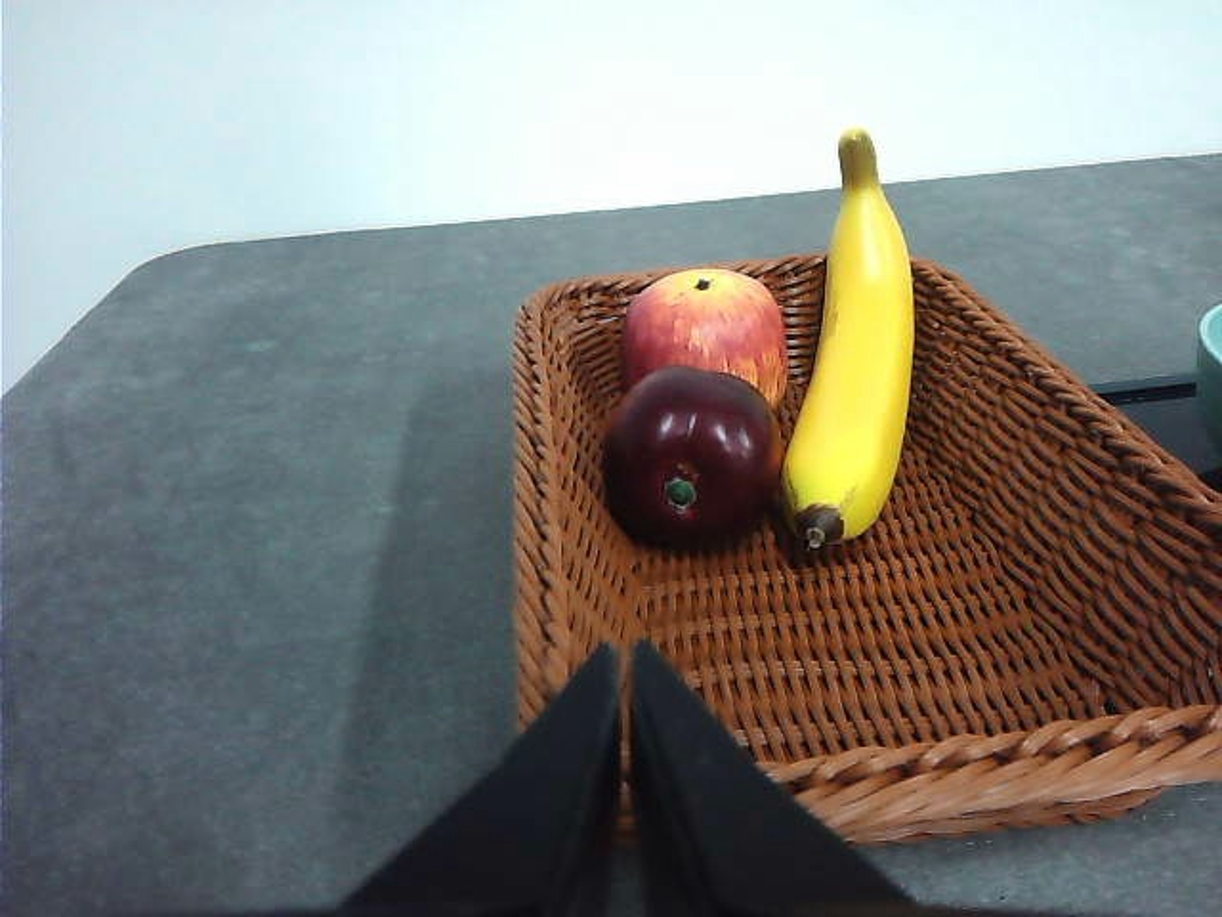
To grab the yellow banana, should the gripper move toward the right or left side of the image?
right
If a crop mistakenly cut the yellow banana out of the photo, which half was kept, left or right?
left
If this photo were rotated 360 degrees, which side would the wicker basket at 995,660 be on, left or right?
right
